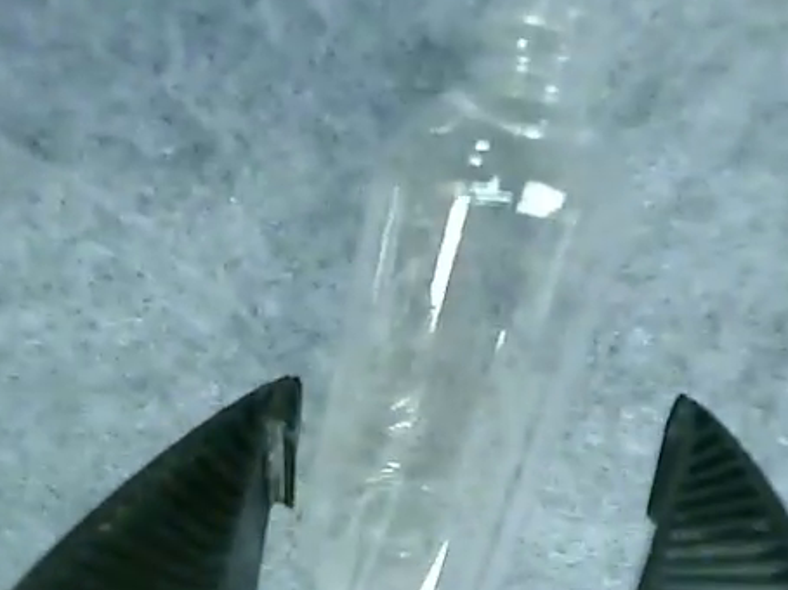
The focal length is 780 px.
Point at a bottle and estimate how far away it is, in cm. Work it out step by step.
Pixel: (483, 257)
Opposite edges: (353, 282), (586, 345)
Apparent size = √((586 − 353)² + (345 − 282)²) = 241 px
Actual size ≈ 4.9 cm
Depth = focal length × actual size ÷ apparent size = 780 × 4.9 ÷ 241 = 15.9 cm
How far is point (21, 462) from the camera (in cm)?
18.2
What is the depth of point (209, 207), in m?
0.15
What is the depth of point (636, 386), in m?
0.16
